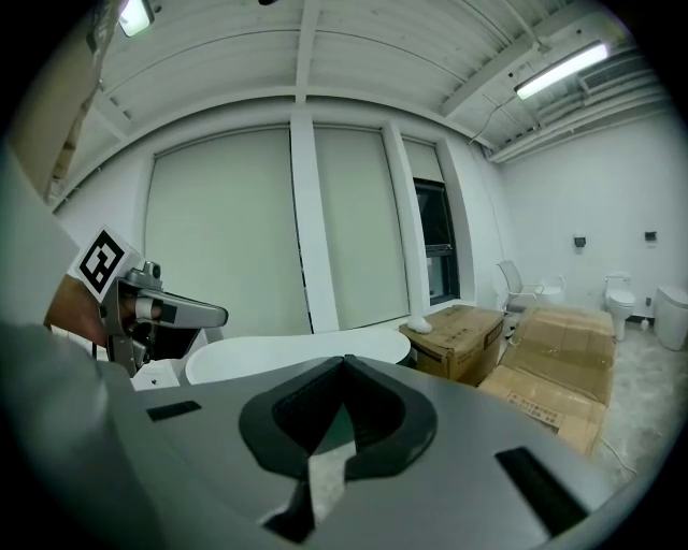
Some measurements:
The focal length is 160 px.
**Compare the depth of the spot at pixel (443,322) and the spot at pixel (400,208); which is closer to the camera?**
The spot at pixel (443,322).

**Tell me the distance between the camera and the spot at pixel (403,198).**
145 centimetres.

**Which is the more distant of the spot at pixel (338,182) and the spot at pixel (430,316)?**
The spot at pixel (338,182).

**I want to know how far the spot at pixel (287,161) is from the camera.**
128 centimetres.

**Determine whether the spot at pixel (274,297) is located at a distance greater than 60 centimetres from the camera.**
Yes.

